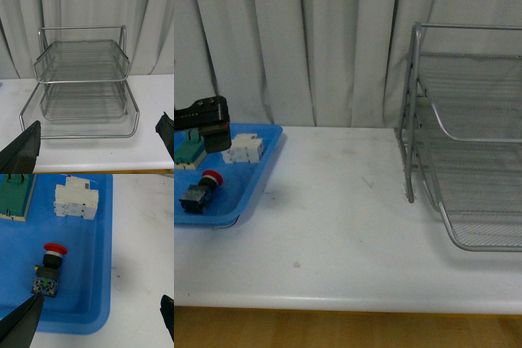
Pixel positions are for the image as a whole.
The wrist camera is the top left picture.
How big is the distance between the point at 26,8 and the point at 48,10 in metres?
0.08

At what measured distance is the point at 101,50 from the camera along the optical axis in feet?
2.20

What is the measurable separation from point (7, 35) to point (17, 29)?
0.05 metres

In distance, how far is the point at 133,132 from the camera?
0.29m

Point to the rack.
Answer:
(82, 72)

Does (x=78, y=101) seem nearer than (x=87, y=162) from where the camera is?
No

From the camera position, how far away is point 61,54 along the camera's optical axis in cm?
67.2

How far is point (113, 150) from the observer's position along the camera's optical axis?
1.244ft

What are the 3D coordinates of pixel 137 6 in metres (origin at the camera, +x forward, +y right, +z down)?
(0.574, 0.198, -0.317)

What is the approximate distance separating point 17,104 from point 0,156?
21.36 inches

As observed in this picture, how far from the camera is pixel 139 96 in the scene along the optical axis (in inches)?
23.24

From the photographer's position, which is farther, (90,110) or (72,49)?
(72,49)

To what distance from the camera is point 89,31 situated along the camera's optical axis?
624 mm

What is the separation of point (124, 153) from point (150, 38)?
0.50m

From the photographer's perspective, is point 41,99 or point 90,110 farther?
point 90,110

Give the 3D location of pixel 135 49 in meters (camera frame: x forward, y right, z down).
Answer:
(0.673, 0.224, -0.171)

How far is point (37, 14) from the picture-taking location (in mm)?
565

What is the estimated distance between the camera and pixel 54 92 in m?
0.62
